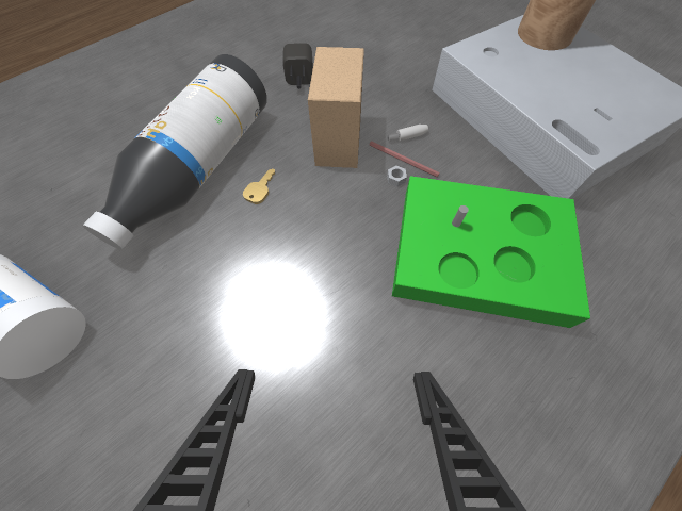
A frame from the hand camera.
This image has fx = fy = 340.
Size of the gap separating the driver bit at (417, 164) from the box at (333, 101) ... 1 cm
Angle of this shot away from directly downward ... 27 deg
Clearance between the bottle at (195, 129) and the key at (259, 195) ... 3 cm
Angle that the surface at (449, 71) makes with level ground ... 90 deg
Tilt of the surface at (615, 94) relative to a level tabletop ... 0 deg
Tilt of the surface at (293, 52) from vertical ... 88 deg
